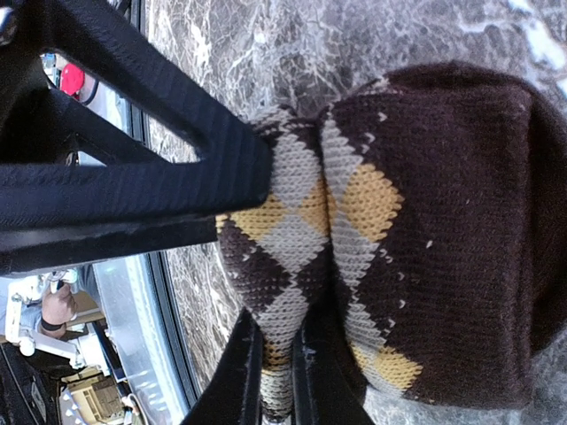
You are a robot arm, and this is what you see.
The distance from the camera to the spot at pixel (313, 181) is 7 cm.
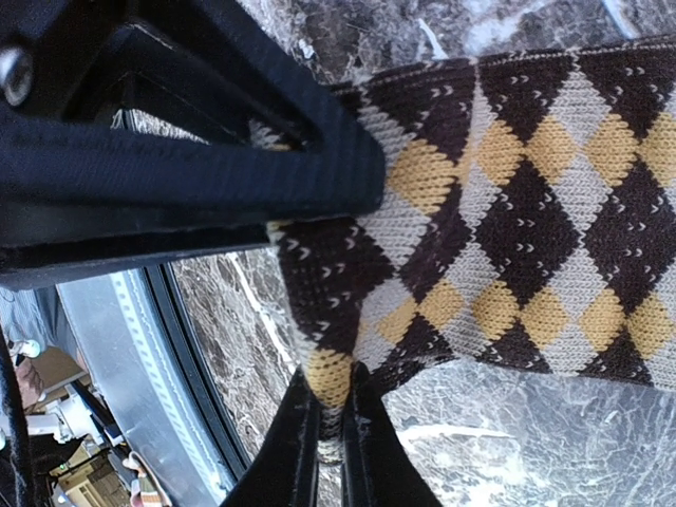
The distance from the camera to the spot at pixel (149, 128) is 18 cm.
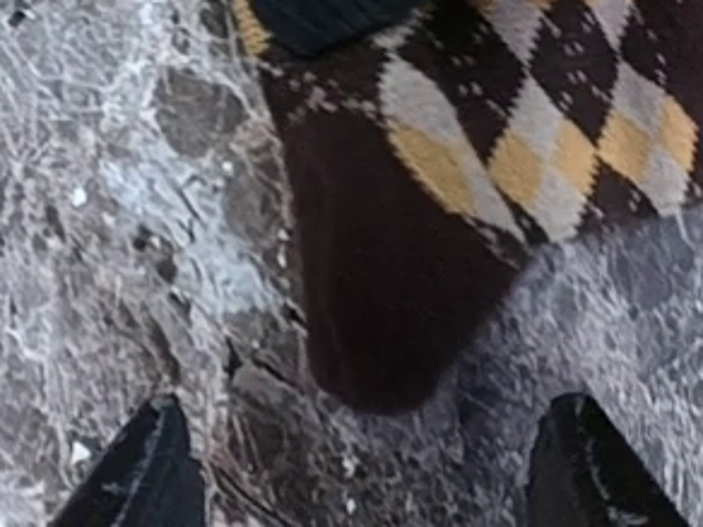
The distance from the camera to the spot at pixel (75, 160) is 14 cm.
